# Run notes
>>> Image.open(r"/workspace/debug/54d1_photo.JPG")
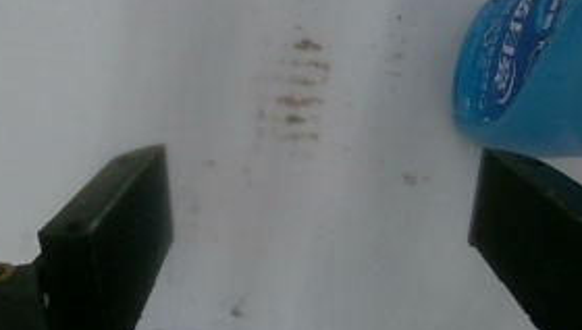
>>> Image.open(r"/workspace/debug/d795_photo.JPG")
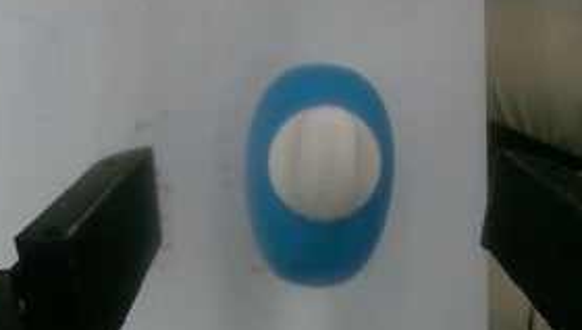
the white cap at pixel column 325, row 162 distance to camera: 12.5 cm
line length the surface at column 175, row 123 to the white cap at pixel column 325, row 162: 21.3 cm
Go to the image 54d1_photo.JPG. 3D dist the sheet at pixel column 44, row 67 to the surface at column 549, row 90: 28.0 cm
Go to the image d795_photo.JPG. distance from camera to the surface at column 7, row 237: 31.9 cm
